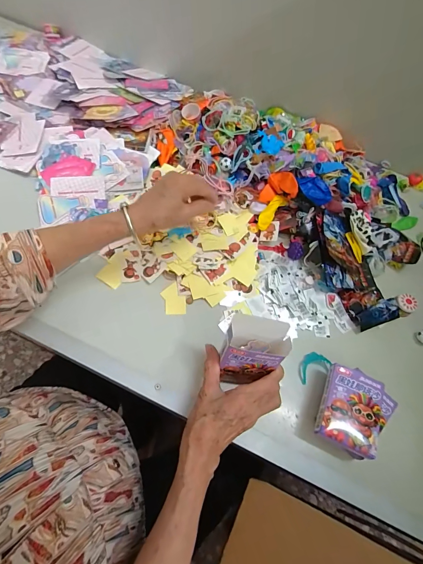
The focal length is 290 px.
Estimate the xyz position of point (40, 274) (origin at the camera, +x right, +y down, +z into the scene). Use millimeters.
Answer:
(-195, -9, 337)

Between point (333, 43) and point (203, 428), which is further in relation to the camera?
point (333, 43)

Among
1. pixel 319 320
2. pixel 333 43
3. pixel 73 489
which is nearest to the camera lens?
pixel 73 489

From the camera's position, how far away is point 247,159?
1.735 feet

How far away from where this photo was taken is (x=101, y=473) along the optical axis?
0.351 meters

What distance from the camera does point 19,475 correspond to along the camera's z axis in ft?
0.784

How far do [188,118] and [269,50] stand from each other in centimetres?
20.1

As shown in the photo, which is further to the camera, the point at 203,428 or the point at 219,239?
the point at 219,239

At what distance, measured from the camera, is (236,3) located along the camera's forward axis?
1.588 feet

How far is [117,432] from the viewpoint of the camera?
0.437 meters

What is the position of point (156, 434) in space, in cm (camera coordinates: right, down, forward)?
(-14.3, 39.4, 76.1)

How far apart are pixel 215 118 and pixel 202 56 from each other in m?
0.143

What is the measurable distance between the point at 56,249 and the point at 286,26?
562 mm

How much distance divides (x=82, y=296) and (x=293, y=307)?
0.318m

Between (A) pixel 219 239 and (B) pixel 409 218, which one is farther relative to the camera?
(B) pixel 409 218

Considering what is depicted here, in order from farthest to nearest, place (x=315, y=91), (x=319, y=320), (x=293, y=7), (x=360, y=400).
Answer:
(x=315, y=91) → (x=293, y=7) → (x=319, y=320) → (x=360, y=400)

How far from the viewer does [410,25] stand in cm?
53.3

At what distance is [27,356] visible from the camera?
3.217ft

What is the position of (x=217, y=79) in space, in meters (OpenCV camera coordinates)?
(0.013, -0.436, 0.635)

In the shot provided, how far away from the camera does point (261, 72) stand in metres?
0.614

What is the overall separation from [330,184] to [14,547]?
57.5 centimetres

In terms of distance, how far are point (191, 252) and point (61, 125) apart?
1.233 feet

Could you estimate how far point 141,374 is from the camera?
1.307ft
